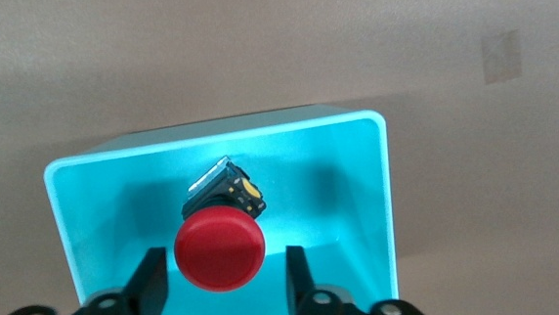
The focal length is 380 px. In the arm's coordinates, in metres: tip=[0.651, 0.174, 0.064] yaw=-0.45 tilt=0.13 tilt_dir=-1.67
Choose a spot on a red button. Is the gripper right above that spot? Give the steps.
Red button: pixel (219, 252)
Where the gripper would land: (226, 266)
Gap right in the picture ≈ -0.002 m
Gap up in the picture ≈ 0.010 m
Picture right, in the arm's axes = (cos(yaw), sin(yaw)) = (cos(-0.45), sin(-0.45)) = (0.900, -0.435)
Picture up, in the arm's axes = (-sin(yaw), cos(yaw)) = (0.435, 0.900)
Move = gap right × picture right + gap up × picture up = -0.002 × (0.900, -0.435) + 0.010 × (0.435, 0.900) = (0.003, 0.010) m
Target = tip + move = (0.651, 0.174) + (0.003, 0.010) = (0.654, 0.184) m
Distance to move = √(0.003² + 0.010²) = 0.010 m
Lined up (within 0.02 m)? 0.010 < 0.02, so yes
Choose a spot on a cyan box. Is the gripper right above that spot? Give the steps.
Cyan box: pixel (364, 199)
Where the gripper would land: (226, 266)
Gap right in the picture ≈ 0.070 m
Gap up in the picture ≈ 0.017 m
Picture right, in the arm's axes = (cos(yaw), sin(yaw)) = (cos(-0.45), sin(-0.45)) = (0.900, -0.435)
Picture up, in the arm's axes = (-sin(yaw), cos(yaw)) = (0.435, 0.900)
Move = gap right × picture right + gap up × picture up = 0.070 × (0.900, -0.435) + 0.017 × (0.435, 0.900) = (0.070, -0.015) m
Target = tip + move = (0.651, 0.174) + (0.070, -0.015) = (0.721, 0.159) m
Distance to move = √(0.070² + (-0.015)²) = 0.072 m
Lined up (within 0.02 m)? 0.072 ≥ 0.02, so no
